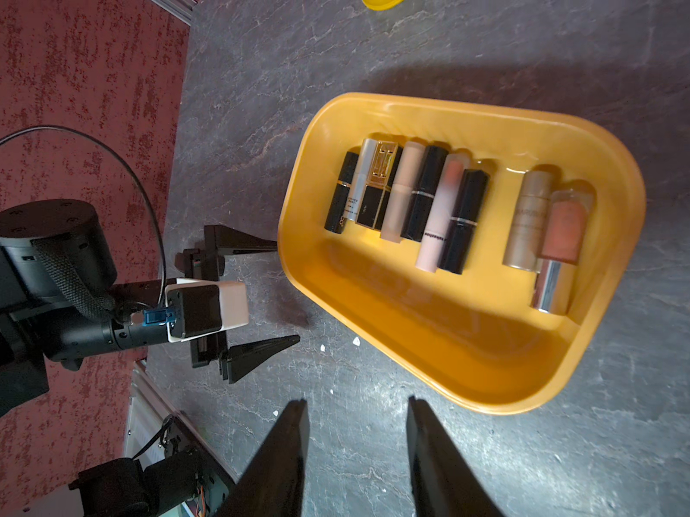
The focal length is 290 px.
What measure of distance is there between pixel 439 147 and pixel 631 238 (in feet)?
0.463

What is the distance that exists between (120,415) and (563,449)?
2.735 feet

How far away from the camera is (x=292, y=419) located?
0.277 ft

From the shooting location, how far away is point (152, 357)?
616 mm

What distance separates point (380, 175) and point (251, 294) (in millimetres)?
256

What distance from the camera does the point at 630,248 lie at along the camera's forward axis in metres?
0.132

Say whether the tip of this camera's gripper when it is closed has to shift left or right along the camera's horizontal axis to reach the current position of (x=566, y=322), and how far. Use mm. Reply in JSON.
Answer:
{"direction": "right", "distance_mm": 137}

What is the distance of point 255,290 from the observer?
416mm

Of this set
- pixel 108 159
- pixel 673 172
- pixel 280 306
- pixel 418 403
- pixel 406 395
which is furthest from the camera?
pixel 108 159

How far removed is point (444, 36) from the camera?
0.261 metres

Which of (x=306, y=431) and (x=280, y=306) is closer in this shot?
(x=306, y=431)

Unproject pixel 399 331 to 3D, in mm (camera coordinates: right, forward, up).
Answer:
(45, 238, -55)

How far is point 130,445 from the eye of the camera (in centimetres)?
66.0

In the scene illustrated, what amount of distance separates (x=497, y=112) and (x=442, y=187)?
0.239 feet

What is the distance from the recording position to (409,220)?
250 millimetres

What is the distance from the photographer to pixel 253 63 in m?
0.445

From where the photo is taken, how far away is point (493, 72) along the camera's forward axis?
23.4 centimetres

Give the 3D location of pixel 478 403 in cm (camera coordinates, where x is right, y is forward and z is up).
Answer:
(7.9, 17.0, -8.0)

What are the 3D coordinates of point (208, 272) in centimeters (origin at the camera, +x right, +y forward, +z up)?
(-12.9, 27.8, -1.2)

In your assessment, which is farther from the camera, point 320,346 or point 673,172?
point 320,346

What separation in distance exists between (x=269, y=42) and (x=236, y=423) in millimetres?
519

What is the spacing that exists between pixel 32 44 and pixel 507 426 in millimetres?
813

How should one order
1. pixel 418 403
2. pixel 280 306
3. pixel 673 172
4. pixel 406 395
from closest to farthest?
pixel 418 403
pixel 673 172
pixel 406 395
pixel 280 306

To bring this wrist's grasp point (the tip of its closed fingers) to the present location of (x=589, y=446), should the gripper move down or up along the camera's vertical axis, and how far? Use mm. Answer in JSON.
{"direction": "down", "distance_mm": 67}

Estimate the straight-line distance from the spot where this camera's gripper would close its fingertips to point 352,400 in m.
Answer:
0.228

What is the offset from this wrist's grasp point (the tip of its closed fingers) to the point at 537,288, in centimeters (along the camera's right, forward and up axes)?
(12.8, 9.7, 3.0)
